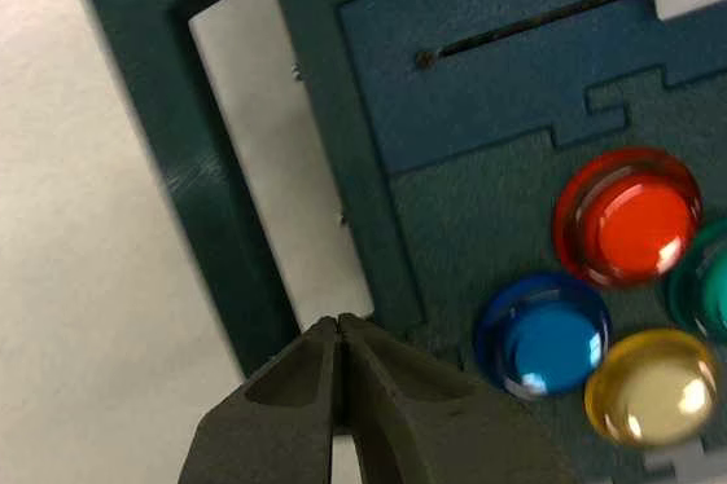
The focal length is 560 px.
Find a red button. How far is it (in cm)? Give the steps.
Pixel: (627, 211)
Edge pixels: (555, 216), (699, 216)
Span in pixels = 699 − 555 = 144 px
Actual span ≈ 3.0 cm
Distance from the camera = focal length × actual span ÷ span in pixels = 560 × 3.0 ÷ 144 = 11.7 cm
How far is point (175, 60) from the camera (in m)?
0.115
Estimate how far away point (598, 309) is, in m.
0.131
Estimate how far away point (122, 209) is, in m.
0.210
